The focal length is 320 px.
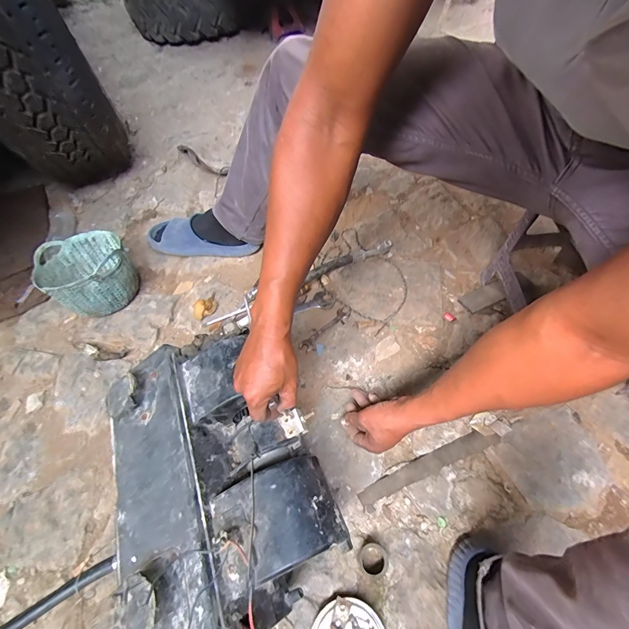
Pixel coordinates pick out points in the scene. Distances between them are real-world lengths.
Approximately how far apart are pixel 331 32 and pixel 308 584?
26.13 inches

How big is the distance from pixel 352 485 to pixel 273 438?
19.2cm

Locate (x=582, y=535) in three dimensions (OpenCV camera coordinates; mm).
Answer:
(401, 332, 487)

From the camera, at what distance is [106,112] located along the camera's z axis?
80.7 centimetres

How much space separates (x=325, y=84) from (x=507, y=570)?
1.746 feet

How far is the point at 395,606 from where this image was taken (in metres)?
0.447

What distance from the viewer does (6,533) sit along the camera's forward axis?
53.4 cm

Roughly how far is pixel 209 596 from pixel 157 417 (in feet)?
0.744

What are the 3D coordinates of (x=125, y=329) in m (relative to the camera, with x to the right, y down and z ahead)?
(-0.424, 0.034, 0.729)

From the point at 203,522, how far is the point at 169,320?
487mm

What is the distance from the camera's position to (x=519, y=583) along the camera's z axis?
1.090 ft

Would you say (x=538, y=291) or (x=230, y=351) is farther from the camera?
(x=538, y=291)

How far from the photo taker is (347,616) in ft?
1.456

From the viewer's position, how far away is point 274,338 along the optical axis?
0.387m

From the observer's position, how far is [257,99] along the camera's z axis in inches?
21.06

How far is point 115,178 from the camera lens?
1063mm

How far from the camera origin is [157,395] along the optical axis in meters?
0.483

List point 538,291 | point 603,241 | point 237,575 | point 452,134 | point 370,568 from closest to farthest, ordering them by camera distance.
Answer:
point 603,241 < point 237,575 < point 452,134 < point 370,568 < point 538,291

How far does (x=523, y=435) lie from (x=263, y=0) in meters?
1.826

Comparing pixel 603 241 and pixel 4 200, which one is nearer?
pixel 603 241

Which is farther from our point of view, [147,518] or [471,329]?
[471,329]

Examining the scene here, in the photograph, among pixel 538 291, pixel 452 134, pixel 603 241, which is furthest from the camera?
pixel 538 291

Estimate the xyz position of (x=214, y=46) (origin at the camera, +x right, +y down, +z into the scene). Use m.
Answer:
(-0.495, -1.327, 1.605)
